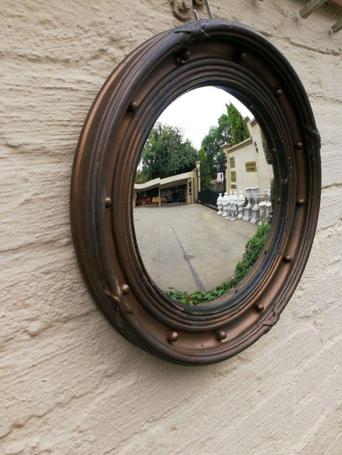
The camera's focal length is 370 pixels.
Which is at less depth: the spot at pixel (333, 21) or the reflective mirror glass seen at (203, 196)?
The reflective mirror glass seen at (203, 196).
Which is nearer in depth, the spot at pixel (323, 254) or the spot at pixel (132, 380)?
The spot at pixel (132, 380).
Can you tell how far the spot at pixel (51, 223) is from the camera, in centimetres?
41.9 centimeters.
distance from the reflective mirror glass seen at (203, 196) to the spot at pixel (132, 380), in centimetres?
26.6 centimeters.
